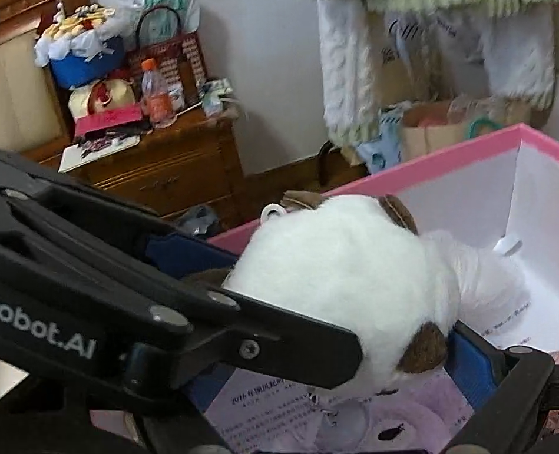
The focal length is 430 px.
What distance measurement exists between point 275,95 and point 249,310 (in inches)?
54.89

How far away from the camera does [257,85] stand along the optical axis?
1.385 meters

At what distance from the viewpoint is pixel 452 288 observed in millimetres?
121

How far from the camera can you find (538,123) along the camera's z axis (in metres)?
0.980

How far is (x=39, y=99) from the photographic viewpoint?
1048 millimetres

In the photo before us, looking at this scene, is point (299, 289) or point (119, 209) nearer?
point (299, 289)

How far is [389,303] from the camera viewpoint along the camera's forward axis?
0.112 m

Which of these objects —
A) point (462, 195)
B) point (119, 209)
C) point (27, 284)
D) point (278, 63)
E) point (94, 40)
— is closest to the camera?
point (27, 284)

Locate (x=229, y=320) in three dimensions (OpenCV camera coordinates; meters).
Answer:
(-0.012, 0.021, 0.098)

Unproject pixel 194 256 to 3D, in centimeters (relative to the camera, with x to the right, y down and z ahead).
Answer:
(-3.4, 1.2, 17.6)

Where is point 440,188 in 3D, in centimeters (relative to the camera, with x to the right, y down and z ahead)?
(9.2, -2.3, 24.0)

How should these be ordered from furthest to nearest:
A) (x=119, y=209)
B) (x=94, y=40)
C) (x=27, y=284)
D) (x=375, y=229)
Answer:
(x=94, y=40) → (x=119, y=209) → (x=375, y=229) → (x=27, y=284)

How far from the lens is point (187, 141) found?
1.034 meters

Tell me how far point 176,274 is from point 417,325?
100mm

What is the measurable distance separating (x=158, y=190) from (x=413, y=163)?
0.924 metres

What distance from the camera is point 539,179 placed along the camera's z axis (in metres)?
0.238

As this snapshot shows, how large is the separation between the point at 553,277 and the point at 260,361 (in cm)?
23.8

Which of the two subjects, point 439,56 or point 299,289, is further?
point 439,56

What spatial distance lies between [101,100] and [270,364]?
43.92 inches

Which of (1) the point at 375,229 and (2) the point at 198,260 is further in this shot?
(2) the point at 198,260

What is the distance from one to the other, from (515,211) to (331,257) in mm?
212

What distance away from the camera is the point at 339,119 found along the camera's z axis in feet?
2.948

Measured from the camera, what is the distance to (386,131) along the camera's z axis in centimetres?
108.0
